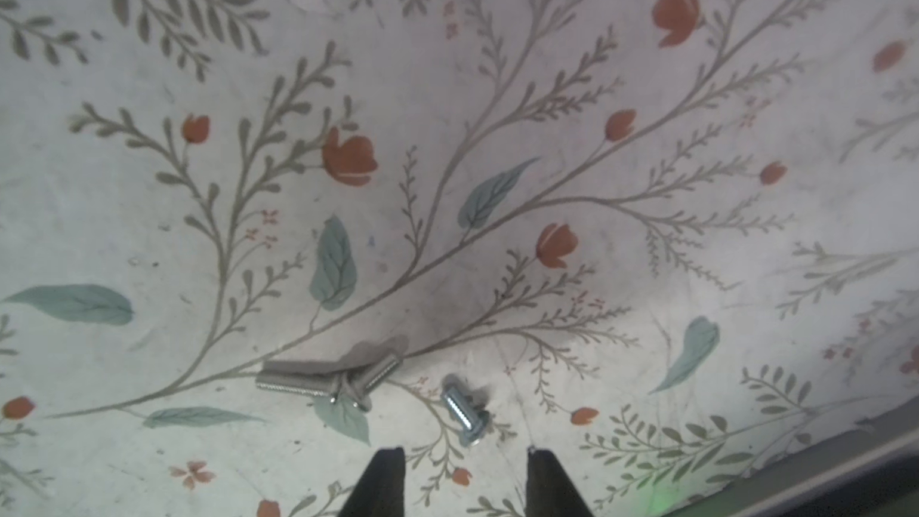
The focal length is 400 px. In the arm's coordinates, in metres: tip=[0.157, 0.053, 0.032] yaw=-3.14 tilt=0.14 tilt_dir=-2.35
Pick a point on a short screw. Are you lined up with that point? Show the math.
Short screw: at (466, 413)
Where the gripper would land: (457, 405)
Error right in the image: about 0.003 m
Error up in the image: about -0.002 m
Image right, in the arm's axes = (cos(yaw), sin(yaw)) = (cos(-3.14), sin(-3.14)) = (-1.000, -0.002)
Image up, in the arm's axes = (-sin(yaw), cos(yaw)) = (0.002, -1.000)
Move = error right * image right + error up * image up = 0.003 * (-1.000, -0.002) + (-0.002) * (0.002, -1.000) = (-0.003, 0.002) m
New position = tip + move = (0.157, 0.053) + (-0.003, 0.002) = (0.154, 0.055) m
Length of the move = sqrt((-0.003)^2 + 0.002^2) = 0.004 m
Lined up (within 0.02 m)? 0.004 < 0.02, so yes
